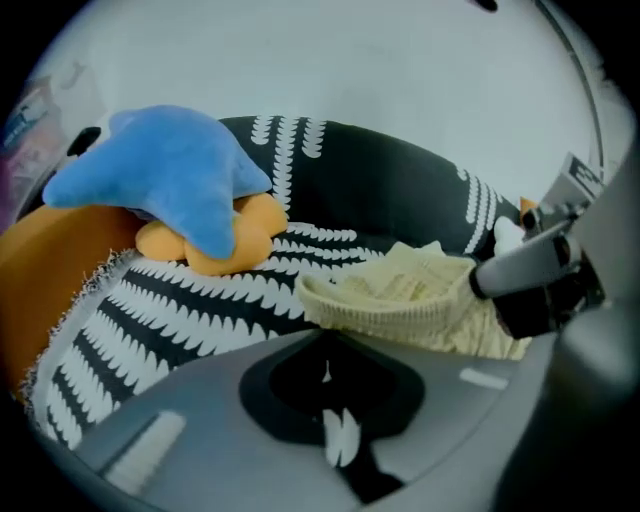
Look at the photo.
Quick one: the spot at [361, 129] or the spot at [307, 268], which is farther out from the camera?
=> spot at [361, 129]
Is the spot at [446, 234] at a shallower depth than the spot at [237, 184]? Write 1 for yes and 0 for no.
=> 0
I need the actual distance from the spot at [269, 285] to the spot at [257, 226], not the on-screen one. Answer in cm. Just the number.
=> 12.4
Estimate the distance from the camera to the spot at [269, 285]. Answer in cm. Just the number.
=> 17.5
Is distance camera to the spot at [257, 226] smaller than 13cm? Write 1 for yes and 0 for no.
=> 0
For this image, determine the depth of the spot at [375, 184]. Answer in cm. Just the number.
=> 34.0
